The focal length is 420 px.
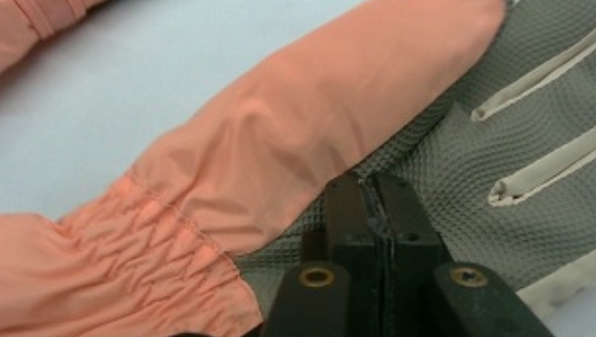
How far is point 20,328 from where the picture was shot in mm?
105

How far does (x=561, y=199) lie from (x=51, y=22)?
195mm

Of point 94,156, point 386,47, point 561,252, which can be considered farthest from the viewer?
point 94,156

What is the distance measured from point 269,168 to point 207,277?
3.3 centimetres

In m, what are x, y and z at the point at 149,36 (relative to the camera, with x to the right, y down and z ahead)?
(-0.064, -0.057, 0.190)

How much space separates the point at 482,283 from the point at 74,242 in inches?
4.10

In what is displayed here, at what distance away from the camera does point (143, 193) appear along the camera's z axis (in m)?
0.121

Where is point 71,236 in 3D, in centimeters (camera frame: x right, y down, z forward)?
(-6.2, 1.9, 12.0)

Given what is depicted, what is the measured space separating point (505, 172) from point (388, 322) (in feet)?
0.166

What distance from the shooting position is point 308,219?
115 millimetres

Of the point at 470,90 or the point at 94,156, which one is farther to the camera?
the point at 94,156

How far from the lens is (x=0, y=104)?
17.9cm

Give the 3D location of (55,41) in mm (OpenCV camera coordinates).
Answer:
(-105, -55, 193)

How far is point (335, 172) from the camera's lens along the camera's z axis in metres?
0.116

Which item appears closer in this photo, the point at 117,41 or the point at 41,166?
the point at 41,166

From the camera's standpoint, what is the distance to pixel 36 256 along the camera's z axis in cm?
11.2

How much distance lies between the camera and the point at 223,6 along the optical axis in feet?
0.635

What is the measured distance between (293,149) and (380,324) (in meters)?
0.051

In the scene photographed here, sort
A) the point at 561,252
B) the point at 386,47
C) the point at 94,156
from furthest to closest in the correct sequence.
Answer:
the point at 94,156 → the point at 386,47 → the point at 561,252

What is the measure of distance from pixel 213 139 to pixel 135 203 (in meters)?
0.029

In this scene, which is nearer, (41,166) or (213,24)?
(41,166)

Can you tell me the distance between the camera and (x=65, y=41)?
193 mm

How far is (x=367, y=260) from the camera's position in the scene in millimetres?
76
